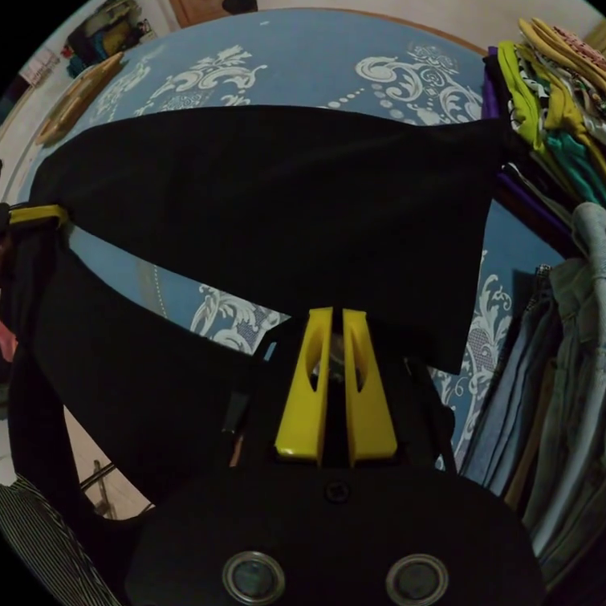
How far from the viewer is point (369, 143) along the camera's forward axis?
20.8 cm

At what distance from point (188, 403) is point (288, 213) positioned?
0.212 meters

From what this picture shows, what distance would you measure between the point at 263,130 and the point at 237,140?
3.4 centimetres

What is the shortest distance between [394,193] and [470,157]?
4.18 inches

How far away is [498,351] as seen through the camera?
0.586ft

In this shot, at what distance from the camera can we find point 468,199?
187mm

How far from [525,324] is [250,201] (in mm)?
301

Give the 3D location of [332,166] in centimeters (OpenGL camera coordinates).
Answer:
(2.6, 14.2, -20.9)

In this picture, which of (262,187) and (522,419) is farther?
(262,187)

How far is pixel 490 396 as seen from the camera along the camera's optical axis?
175 mm

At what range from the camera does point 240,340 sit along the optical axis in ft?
0.694

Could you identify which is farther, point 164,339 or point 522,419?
point 164,339

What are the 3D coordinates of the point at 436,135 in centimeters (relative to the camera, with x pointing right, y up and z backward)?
(14.4, 20.0, -18.9)

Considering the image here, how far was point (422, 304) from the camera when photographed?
7.43 inches

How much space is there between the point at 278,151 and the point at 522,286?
32.3 cm

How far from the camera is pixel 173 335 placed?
216 millimetres

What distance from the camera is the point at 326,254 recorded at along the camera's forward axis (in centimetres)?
20.1

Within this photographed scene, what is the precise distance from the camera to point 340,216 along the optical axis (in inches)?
7.93

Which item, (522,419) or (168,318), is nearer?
(522,419)

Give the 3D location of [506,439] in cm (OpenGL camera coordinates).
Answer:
(18.3, -12.4, -12.4)

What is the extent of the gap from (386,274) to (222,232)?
166mm
